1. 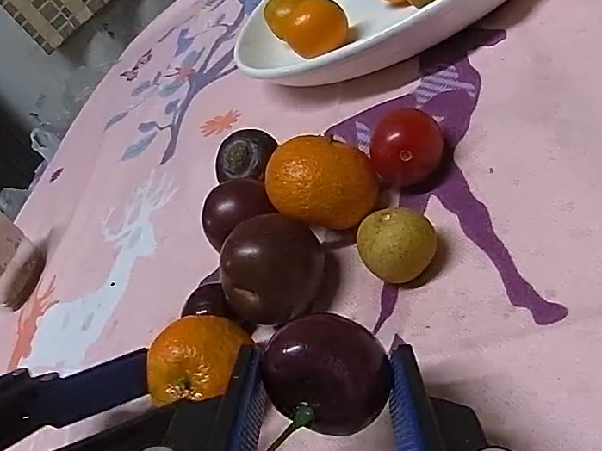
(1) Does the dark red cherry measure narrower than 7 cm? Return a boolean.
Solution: True
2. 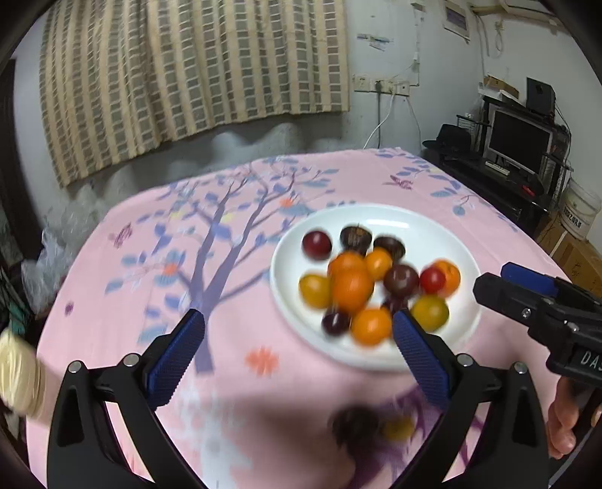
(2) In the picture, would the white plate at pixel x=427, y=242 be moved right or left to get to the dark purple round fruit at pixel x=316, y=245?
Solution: left
